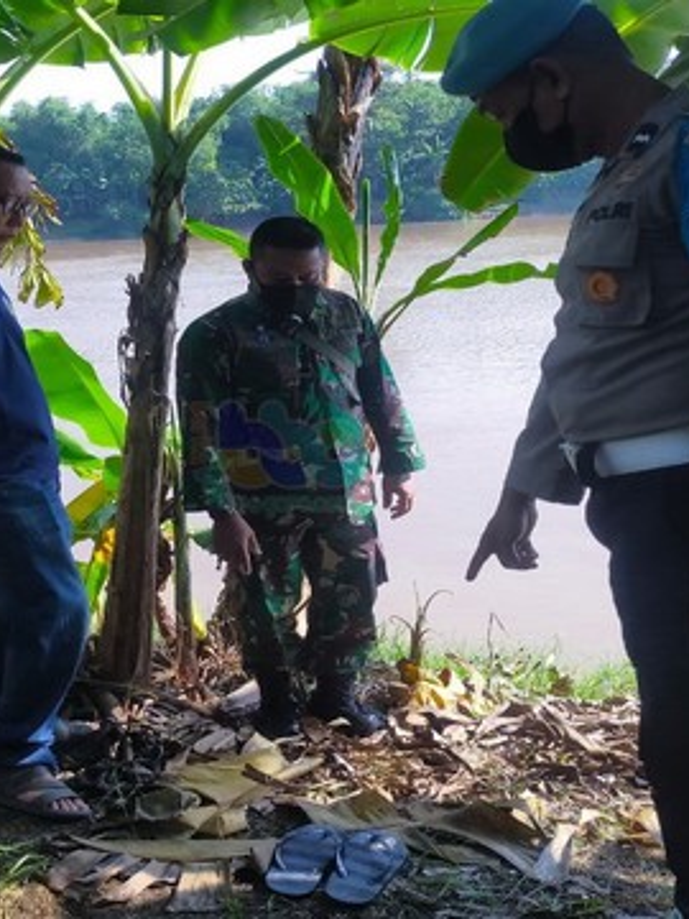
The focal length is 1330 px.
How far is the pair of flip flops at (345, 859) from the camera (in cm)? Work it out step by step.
Edge pixels: (270, 854), (405, 865)
Physical size ≈ 29.9 cm
Size in pixels = sqrt((405 - 270)^2 + (865 - 854)^2) = 135 px
Depth = focal length * physical size / size in pixels = 1330 * 29.9 / 135 = 294.6 cm
